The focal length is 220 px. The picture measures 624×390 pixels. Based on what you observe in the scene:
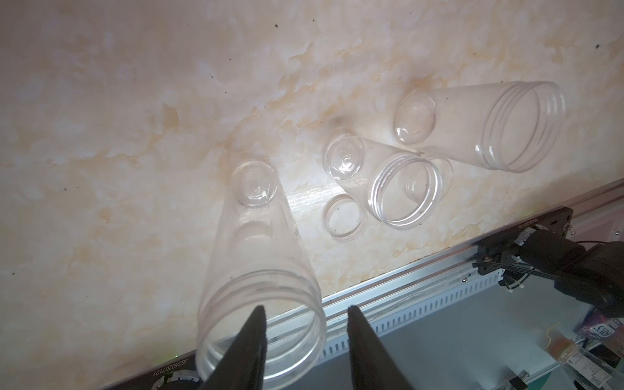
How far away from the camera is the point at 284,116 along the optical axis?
0.23 meters

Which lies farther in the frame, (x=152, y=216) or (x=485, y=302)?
(x=485, y=302)

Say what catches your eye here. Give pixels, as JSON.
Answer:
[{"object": "end jar", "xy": [259, 263]}]

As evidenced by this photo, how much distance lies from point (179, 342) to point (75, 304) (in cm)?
12.1

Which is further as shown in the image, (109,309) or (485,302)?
(485,302)

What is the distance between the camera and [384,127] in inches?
10.22

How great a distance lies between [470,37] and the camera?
0.820ft

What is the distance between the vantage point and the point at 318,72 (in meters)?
0.22

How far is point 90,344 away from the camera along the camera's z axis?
10.13 inches

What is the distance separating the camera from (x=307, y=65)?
0.711 ft

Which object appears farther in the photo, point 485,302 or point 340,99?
point 485,302

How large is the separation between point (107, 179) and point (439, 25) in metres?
0.37

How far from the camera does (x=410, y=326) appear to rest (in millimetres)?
402

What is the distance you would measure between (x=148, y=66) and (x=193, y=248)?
0.568 ft

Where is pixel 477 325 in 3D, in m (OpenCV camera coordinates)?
(0.360, 0.268, 0.462)

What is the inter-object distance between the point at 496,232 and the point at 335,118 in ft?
1.16

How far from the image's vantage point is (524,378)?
605 mm

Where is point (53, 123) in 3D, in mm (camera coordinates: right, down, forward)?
(-214, -53, 183)
